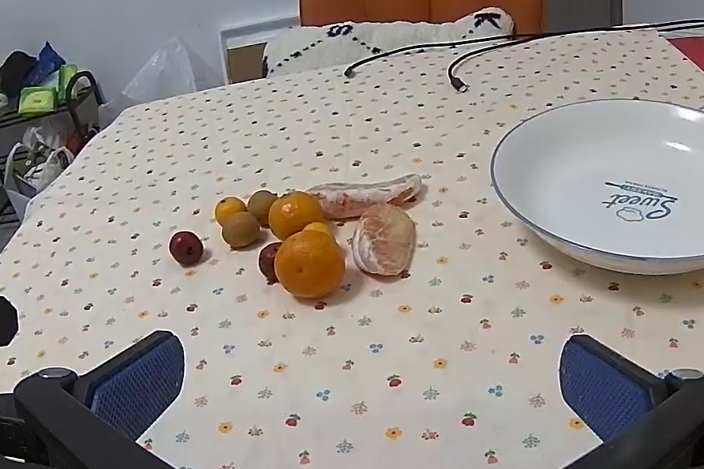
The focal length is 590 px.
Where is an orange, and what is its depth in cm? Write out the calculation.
Pixel: (305, 264)
Edge pixels: (274, 264), (344, 264)
Size in pixels = 344 − 274 = 70 px
Physical size ≈ 4.3 cm
Depth = focal length × physical size / size in pixels = 590 × 4.3 / 70 = 36.2 cm
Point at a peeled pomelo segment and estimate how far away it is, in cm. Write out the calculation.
Pixel: (384, 239)
Edge pixels: (353, 231), (414, 249)
Size in pixels = √((414 − 353)² + (249 − 231)²) = 64 px
Physical size ≈ 4.1 cm
Depth = focal length × physical size / size in pixels = 590 × 4.1 / 64 = 37.8 cm
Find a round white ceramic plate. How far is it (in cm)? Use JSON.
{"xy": [630, 185], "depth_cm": 39.9}
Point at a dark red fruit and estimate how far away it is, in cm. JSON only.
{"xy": [187, 249], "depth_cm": 40.9}
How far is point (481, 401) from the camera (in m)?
0.28
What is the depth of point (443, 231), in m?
0.40
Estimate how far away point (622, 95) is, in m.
0.54
